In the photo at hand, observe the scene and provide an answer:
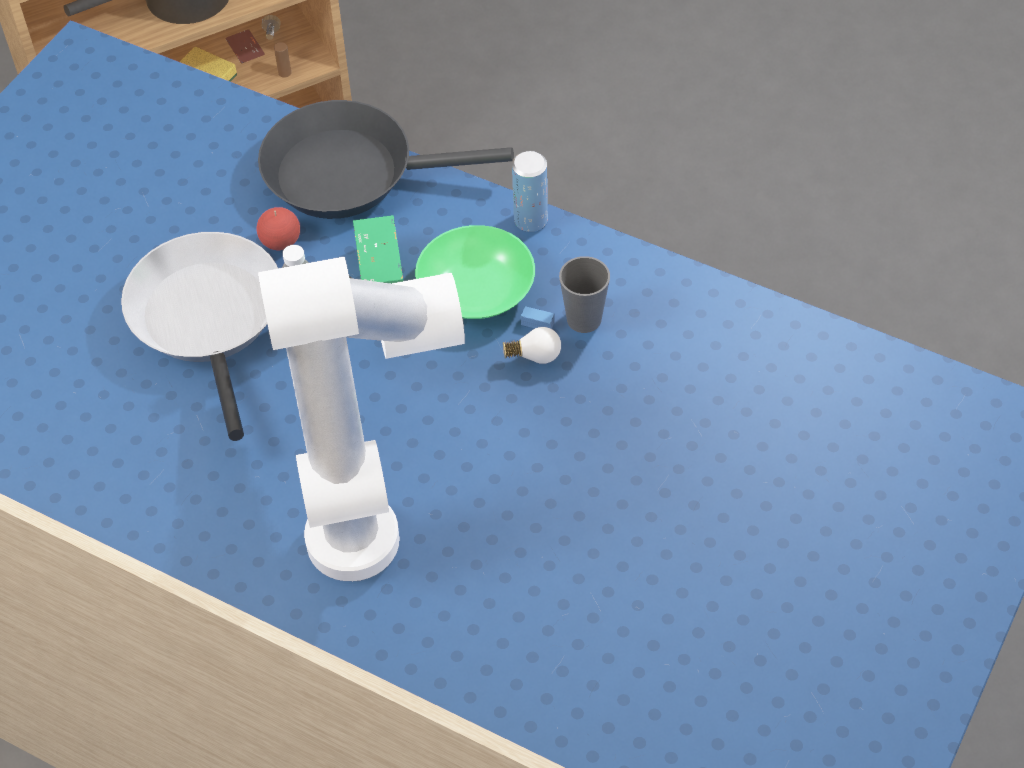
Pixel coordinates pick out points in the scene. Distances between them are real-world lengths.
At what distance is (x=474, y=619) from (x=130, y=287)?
2.501 ft

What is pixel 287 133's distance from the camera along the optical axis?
9.738 ft

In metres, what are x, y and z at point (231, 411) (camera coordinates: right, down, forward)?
(-0.396, 0.039, 2.593)

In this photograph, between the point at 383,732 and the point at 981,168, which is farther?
the point at 981,168

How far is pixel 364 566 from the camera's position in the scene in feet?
8.14

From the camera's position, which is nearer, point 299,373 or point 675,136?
point 299,373

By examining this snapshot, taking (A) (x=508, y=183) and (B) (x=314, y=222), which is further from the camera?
(A) (x=508, y=183)

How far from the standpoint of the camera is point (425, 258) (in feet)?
9.16

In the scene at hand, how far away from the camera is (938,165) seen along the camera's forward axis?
13.669 feet

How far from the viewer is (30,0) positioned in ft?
11.68

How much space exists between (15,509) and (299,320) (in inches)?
21.48

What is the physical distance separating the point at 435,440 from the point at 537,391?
0.556 feet

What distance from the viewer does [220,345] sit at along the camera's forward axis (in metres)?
2.74

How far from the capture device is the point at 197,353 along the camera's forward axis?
2736mm

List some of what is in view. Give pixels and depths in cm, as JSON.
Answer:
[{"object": "bulb", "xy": [535, 346], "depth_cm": 267.6}]

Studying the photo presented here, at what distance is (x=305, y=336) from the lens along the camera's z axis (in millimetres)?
2216

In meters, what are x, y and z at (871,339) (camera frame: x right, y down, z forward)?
(0.533, -0.066, 2.725)

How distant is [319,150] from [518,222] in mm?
366
